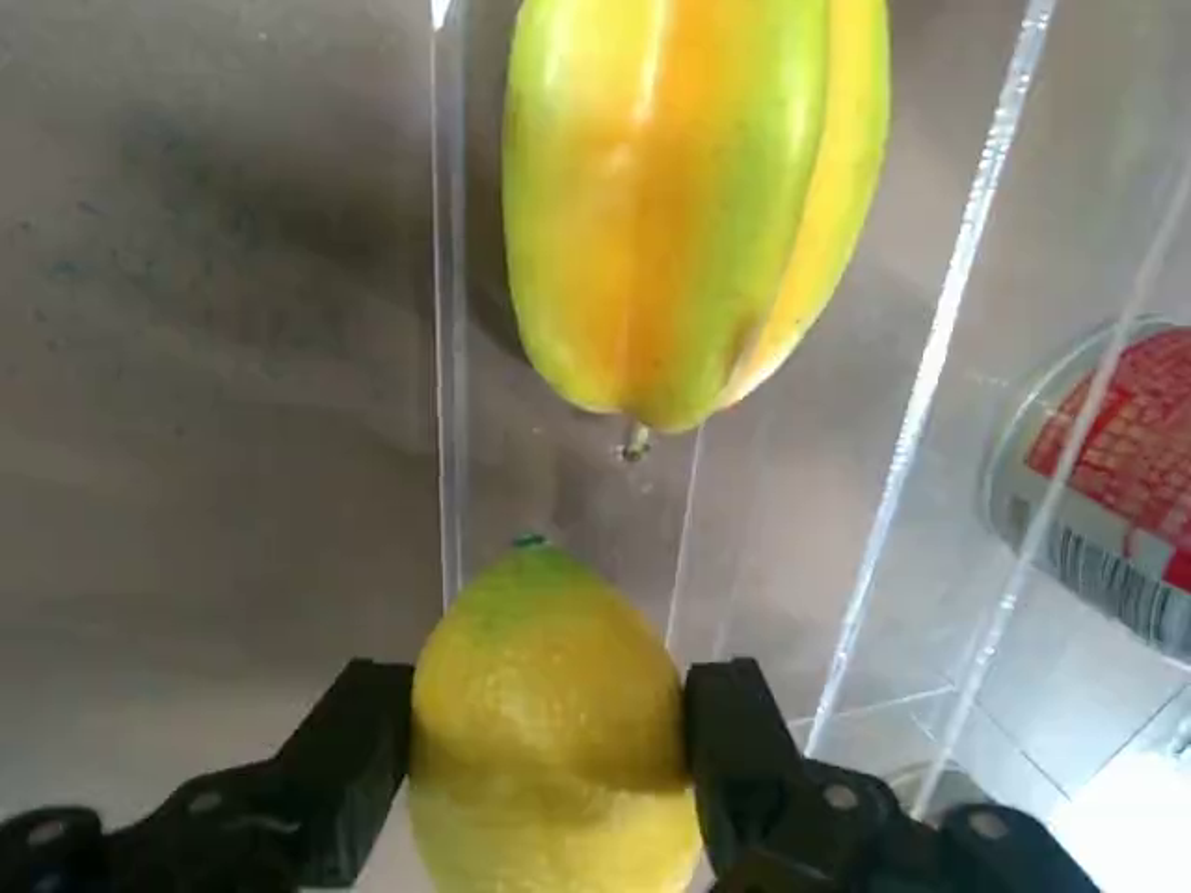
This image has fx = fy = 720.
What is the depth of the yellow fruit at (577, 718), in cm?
12.7
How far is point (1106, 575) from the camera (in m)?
0.118
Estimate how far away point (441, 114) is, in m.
0.148
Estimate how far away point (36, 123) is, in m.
0.128
